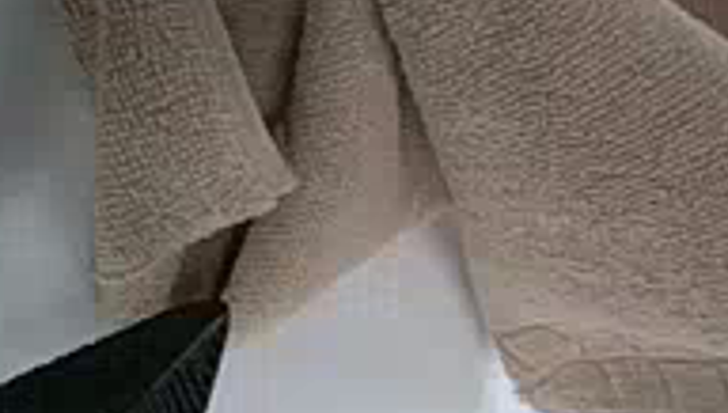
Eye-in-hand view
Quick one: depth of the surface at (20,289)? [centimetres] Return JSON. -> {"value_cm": 22.2}
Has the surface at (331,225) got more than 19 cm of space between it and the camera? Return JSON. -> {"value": true}
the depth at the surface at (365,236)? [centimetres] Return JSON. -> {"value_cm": 29.6}
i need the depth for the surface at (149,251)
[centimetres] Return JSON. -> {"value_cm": 24.0}
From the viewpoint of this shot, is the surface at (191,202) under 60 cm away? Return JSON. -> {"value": true}
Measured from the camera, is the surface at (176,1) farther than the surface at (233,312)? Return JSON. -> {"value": false}
